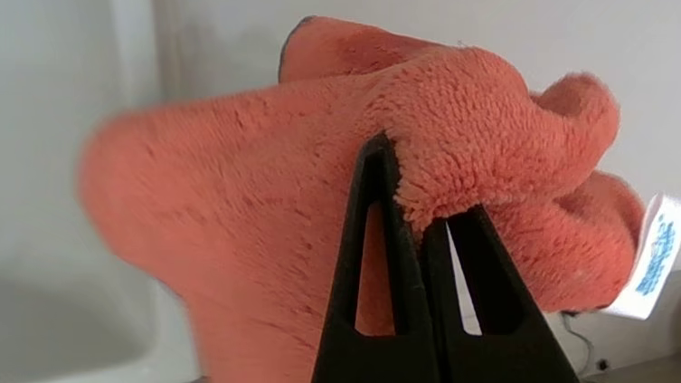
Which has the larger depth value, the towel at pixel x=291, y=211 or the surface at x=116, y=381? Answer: surface at x=116, y=381
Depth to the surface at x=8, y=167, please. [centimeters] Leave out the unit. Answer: 30.1
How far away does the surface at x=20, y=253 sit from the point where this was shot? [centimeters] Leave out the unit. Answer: 30.7
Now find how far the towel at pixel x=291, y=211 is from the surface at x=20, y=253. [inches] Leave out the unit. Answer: 9.4
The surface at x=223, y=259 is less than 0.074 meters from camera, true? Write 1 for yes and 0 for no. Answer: 0
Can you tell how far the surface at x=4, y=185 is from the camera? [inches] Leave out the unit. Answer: 11.9
